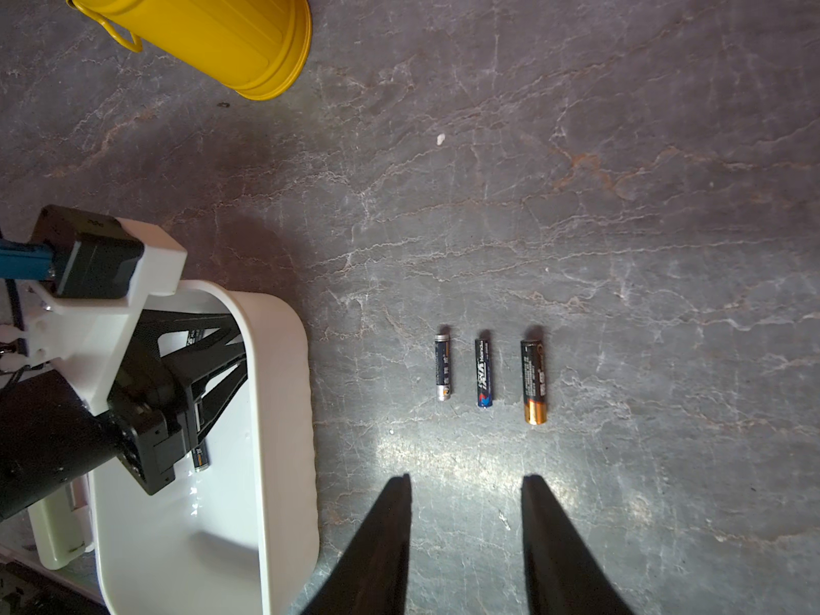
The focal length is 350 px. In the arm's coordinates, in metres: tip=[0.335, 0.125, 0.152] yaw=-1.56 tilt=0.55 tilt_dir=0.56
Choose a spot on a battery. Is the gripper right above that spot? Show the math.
Battery: at (533, 353)
Spot straight below the gripper: (524, 387)
Error right in the image ≈ 0.005 m
Error up in the image ≈ 0.020 m
Image right, in the arm's axes = (cos(yaw), sin(yaw)) = (cos(-1.56), sin(-1.56)) = (0.011, -1.000)
Image up, in the arm's axes = (-sin(yaw), cos(yaw)) = (1.000, 0.011)
Move = error right × image right + error up × image up = 0.005 × (0.011, -1.000) + 0.020 × (1.000, 0.011) = (0.020, -0.005) m
Target = tip + move = (0.335, 0.125) + (0.020, -0.005) = (0.355, 0.120) m
Distance to move = √(0.020² + (-0.005)²) = 0.021 m
Lined up (within 0.02 m)? 0.021 ≥ 0.02, so no
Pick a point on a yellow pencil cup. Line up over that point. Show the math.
Yellow pencil cup: at (243, 41)
Spot straight below the gripper: (524, 387)
Error right in the image ≈ -0.182 m
Error up in the image ≈ 0.210 m
Image right, in the arm's axes = (cos(yaw), sin(yaw)) = (cos(-1.56), sin(-1.56)) = (0.011, -1.000)
Image up, in the arm's axes = (-sin(yaw), cos(yaw)) = (1.000, 0.011)
Move = error right × image right + error up × image up = -0.182 × (0.011, -1.000) + 0.210 × (1.000, 0.011) = (0.208, 0.184) m
Target = tip + move = (0.335, 0.125) + (0.208, 0.184) = (0.543, 0.309) m
Distance to move = √(0.208² + 0.184²) = 0.278 m
Lined up before moving (within 0.02 m)? 0.278 ≥ 0.02, so no
